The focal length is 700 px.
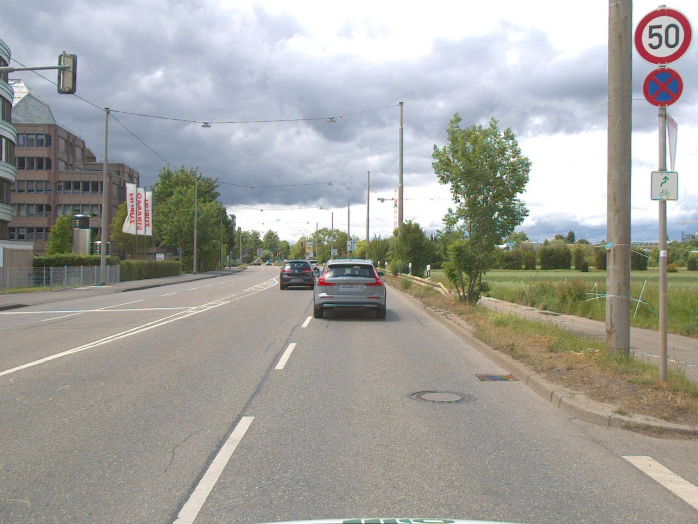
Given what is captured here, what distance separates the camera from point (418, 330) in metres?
15.4

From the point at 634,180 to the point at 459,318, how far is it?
7.97 m

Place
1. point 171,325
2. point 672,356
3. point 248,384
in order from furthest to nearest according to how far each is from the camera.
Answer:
point 171,325 > point 672,356 > point 248,384

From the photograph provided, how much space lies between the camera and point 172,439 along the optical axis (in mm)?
6100

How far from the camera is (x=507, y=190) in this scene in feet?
62.3

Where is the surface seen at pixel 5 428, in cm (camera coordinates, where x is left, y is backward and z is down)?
(310, -643, 143)

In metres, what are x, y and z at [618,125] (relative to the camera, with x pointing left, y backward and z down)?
(-3.46, -8.98, -1.67)

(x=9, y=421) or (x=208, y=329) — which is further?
(x=208, y=329)

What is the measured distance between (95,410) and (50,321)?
1307 centimetres

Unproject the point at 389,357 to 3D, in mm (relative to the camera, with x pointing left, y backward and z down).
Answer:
(-655, -11252, 1453)

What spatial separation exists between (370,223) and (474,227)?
58869mm

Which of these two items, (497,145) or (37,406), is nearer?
(37,406)

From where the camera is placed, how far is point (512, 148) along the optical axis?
20.0 meters

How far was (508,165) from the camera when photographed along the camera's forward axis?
19.2m

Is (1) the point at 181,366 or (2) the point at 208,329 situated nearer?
(1) the point at 181,366

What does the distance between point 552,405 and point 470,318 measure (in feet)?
27.0

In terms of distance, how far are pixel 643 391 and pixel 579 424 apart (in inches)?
36.0

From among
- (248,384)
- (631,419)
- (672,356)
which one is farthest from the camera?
(672,356)

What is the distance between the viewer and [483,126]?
19937 mm

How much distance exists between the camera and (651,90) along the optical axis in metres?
7.50

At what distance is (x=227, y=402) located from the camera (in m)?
7.73

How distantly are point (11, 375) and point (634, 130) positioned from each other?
8.67 meters

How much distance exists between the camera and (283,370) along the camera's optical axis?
386 inches
